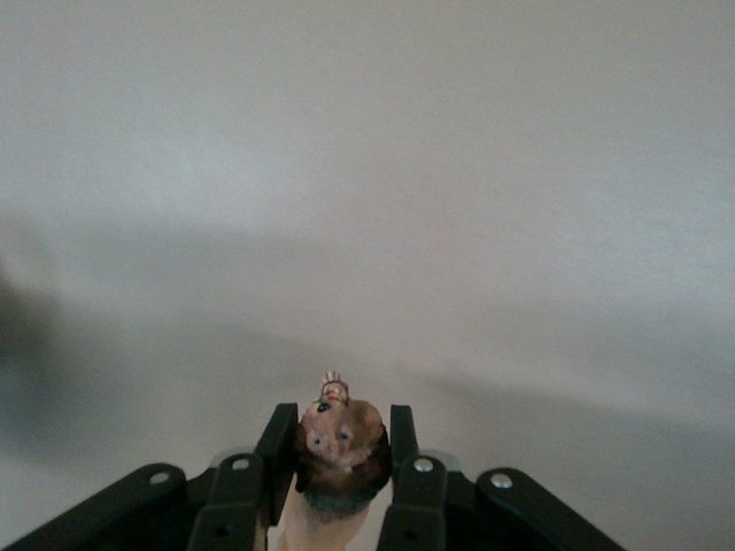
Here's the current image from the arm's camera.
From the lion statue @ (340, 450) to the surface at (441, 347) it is 14.5 cm.
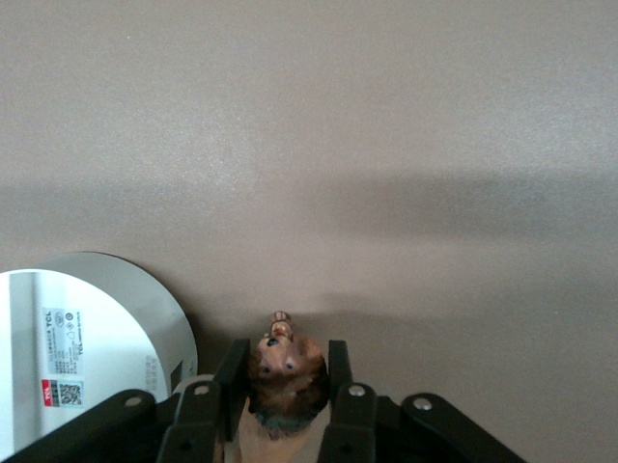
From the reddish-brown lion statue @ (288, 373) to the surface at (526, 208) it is 13.8 cm.
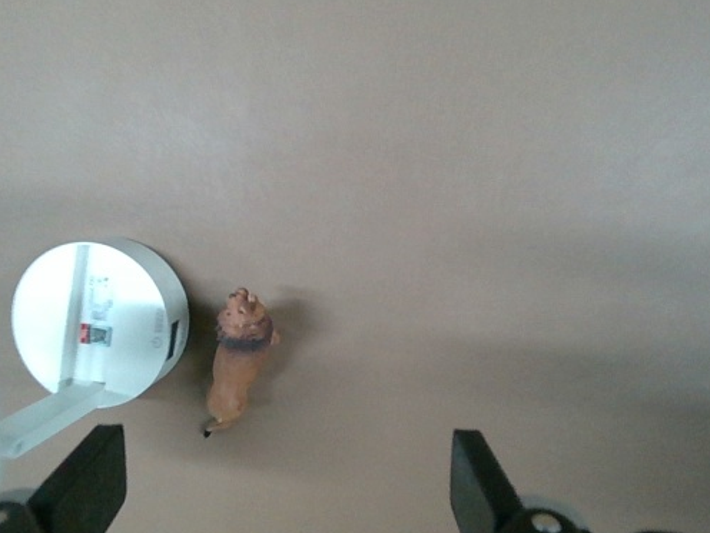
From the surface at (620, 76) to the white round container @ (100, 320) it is 38.1 cm.
